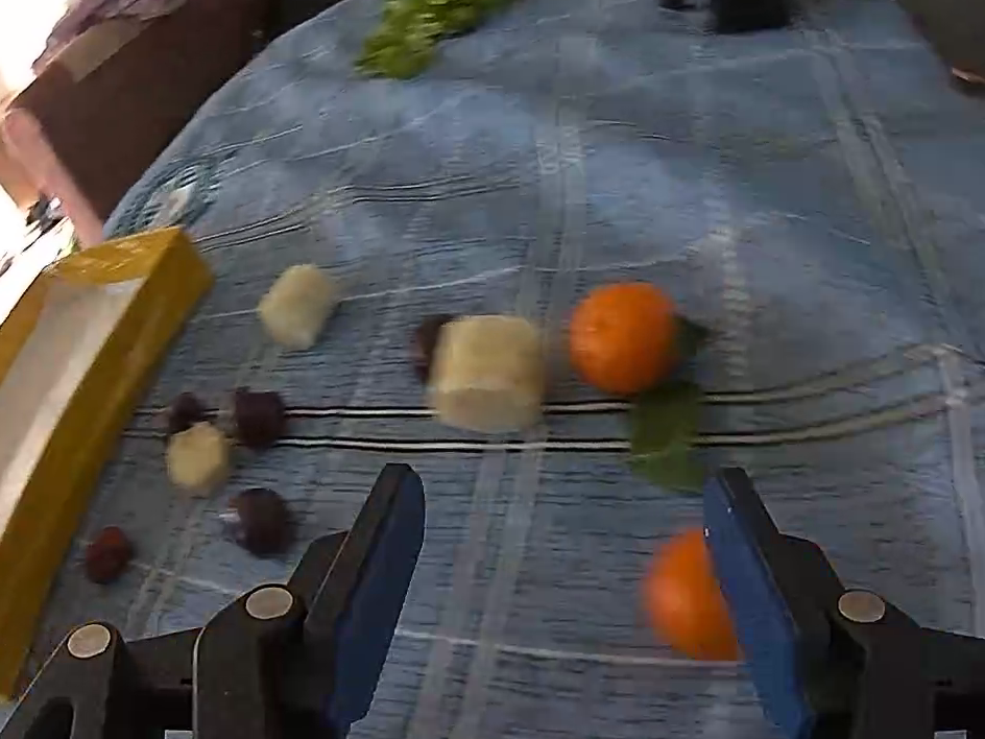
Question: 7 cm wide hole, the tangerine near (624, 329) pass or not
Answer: Yes

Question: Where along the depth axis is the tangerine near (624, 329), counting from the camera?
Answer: Approx. 203 mm

